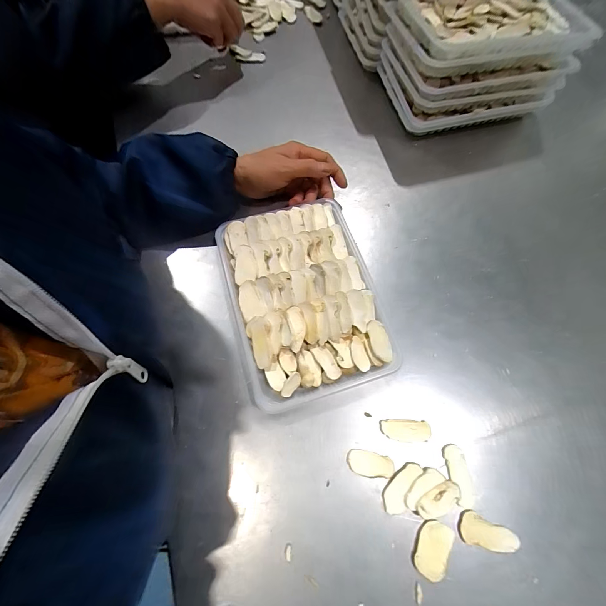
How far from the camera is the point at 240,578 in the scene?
0.260 m

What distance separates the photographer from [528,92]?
1.345 ft

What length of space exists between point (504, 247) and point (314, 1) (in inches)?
24.37

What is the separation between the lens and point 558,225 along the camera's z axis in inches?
15.49

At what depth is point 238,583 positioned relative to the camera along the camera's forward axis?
259mm

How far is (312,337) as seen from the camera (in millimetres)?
313

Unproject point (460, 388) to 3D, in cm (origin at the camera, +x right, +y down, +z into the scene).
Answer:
(17.5, 9.5, 31.9)

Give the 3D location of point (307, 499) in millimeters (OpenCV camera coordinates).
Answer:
(4, 192, 282)

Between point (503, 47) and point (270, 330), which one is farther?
point (503, 47)

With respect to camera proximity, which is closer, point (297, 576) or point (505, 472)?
point (297, 576)

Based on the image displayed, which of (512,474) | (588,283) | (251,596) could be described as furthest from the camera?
(588,283)

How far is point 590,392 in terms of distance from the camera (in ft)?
1.030

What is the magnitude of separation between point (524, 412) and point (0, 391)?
428mm

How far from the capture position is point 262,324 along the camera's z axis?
313 mm

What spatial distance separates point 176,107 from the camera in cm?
48.2

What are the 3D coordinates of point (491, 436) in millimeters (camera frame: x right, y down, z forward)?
(196, 138, 299)

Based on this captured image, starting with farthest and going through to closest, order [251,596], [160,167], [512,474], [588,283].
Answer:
[588,283] → [160,167] → [512,474] → [251,596]

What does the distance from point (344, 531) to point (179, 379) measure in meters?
0.224

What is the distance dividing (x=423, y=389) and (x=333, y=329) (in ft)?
0.392

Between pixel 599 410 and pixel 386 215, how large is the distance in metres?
0.323

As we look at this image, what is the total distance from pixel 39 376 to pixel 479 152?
625mm

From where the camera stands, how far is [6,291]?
0.143 m

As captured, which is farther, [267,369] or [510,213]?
[510,213]
